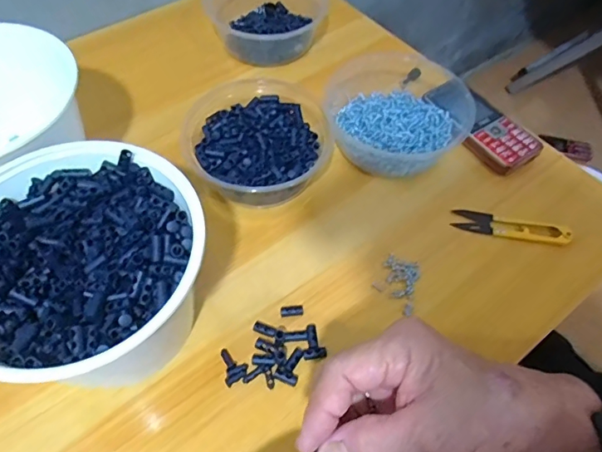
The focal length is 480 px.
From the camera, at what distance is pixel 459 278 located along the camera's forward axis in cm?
41.9

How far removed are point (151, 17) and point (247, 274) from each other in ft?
1.293

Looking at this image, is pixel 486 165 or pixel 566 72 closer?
pixel 486 165

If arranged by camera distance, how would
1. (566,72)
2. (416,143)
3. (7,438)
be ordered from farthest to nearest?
(566,72), (416,143), (7,438)

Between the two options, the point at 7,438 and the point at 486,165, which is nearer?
the point at 7,438

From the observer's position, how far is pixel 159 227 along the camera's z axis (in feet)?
1.073

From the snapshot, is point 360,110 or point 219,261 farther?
point 360,110

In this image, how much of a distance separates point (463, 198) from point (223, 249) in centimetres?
23.9

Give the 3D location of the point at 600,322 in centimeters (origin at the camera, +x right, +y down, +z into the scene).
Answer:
(60.0, 19.4, 95.7)

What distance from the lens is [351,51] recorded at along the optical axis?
60.7 centimetres

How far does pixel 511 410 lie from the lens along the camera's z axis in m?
0.236

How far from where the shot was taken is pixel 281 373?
36.5cm

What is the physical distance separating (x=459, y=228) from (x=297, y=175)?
16.1 centimetres

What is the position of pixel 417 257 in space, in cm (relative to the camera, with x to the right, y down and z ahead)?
(10.4, 2.8, 42.9)

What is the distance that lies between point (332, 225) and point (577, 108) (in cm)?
114.9

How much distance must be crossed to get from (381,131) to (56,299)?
13.49 inches

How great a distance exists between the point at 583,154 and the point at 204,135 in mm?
1102

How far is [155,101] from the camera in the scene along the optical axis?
0.550m

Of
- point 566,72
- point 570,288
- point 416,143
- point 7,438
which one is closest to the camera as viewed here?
point 7,438

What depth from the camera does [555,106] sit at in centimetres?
132.9

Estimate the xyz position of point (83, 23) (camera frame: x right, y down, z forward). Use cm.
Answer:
(-26.9, -25.0, 59.1)

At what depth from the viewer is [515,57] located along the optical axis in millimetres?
1475

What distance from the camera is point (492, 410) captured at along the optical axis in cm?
23.7
